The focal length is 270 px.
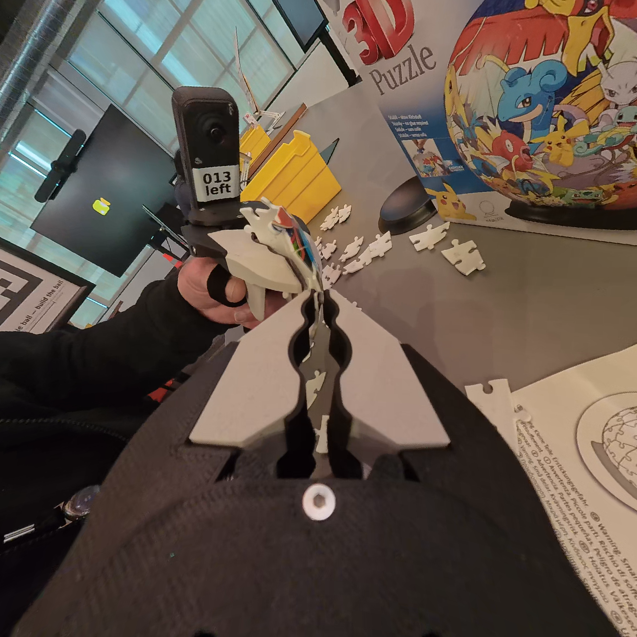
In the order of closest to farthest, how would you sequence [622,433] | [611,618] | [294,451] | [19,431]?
[611,618] → [622,433] → [294,451] → [19,431]

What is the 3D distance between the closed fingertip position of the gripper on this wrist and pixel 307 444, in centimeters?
13.9

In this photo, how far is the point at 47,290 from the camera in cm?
67.7

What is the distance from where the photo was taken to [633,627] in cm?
9.1

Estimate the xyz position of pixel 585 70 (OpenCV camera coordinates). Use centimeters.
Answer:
(10.5, -9.8, 10.5)

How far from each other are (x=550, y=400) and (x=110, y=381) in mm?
439

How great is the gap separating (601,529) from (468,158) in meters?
0.206

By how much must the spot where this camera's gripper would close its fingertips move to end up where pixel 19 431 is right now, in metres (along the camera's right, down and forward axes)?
(-0.272, 0.117, 0.090)

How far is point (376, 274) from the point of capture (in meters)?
0.292

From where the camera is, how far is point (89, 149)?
9.163ft

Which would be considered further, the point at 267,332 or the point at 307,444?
the point at 307,444

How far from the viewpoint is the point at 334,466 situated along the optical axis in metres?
0.200

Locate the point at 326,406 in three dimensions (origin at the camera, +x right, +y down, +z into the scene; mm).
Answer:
(7, 78, 238)

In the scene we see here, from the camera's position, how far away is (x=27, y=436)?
24.6cm

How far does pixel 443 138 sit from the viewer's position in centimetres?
18.1

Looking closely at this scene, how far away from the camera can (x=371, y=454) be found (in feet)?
0.226

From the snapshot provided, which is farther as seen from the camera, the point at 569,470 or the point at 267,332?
the point at 569,470

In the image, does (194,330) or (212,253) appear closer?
(212,253)

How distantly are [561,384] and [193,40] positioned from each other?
17.315 feet

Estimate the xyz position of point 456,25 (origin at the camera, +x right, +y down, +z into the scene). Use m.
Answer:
(0.064, -0.135, 0.123)

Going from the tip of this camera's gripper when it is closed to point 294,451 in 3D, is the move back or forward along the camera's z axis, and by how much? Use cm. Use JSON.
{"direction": "forward", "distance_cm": 6.4}

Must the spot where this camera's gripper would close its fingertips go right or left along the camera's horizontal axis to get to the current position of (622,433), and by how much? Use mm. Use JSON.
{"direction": "right", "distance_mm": 131}

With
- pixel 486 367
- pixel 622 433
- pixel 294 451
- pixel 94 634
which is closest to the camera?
pixel 94 634

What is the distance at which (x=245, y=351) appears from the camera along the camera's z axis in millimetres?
90

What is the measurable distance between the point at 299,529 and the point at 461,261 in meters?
0.233

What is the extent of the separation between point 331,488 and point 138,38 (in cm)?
531.1

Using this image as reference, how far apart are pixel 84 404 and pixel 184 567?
0.421m
